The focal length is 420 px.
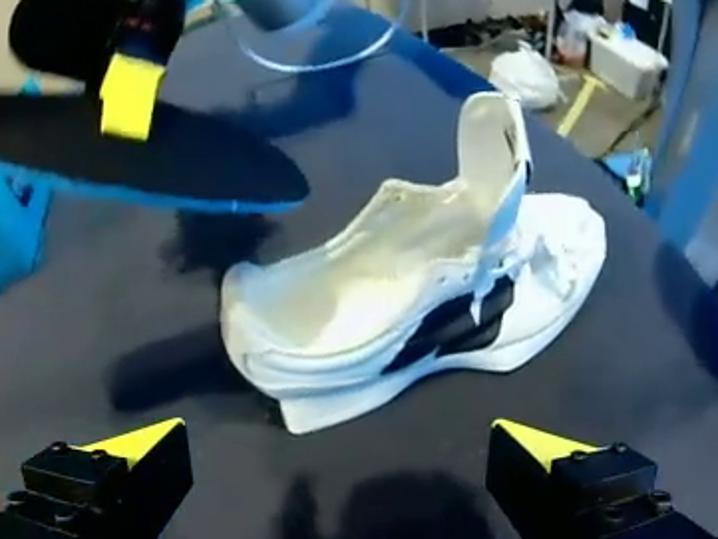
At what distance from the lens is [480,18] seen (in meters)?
2.219

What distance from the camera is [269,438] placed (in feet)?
0.895

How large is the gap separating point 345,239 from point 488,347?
11.8 centimetres

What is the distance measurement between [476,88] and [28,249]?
0.619m

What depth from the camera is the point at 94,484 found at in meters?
0.060

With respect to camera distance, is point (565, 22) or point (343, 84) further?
point (565, 22)

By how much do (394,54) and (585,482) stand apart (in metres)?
0.654

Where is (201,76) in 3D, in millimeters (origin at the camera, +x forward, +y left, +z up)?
(652, 275, 343)

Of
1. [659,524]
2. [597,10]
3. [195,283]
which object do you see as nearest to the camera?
[659,524]

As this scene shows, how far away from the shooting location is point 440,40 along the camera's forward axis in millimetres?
2222

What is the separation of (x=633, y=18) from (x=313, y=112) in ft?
7.730

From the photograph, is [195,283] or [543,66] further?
[543,66]

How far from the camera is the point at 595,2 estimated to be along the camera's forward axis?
1.855m

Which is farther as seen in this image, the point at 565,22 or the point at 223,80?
the point at 565,22

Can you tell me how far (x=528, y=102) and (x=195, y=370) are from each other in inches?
73.97

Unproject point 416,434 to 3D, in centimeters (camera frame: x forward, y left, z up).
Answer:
(26.5, -3.9, -11.0)

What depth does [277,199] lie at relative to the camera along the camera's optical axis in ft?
0.577

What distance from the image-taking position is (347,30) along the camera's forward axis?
0.691m

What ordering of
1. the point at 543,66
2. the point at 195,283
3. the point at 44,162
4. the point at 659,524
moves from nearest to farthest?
1. the point at 659,524
2. the point at 44,162
3. the point at 195,283
4. the point at 543,66

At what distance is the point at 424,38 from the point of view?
2.119 m

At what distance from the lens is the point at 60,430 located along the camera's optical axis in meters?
0.281

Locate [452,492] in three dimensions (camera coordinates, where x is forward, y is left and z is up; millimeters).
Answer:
(238, -61, -142)

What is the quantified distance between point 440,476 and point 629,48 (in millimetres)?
2403
